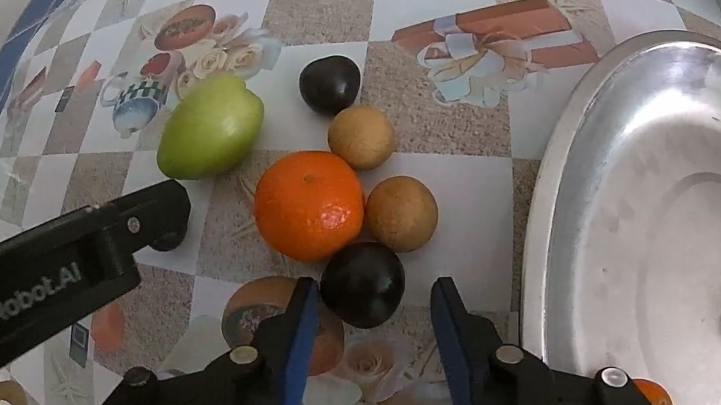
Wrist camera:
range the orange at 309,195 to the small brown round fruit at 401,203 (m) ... 0.030
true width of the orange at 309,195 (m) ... 0.039
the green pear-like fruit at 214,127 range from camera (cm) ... 13.3
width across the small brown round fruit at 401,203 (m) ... 0.025
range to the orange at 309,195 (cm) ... 11.6
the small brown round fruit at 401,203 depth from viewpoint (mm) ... 120
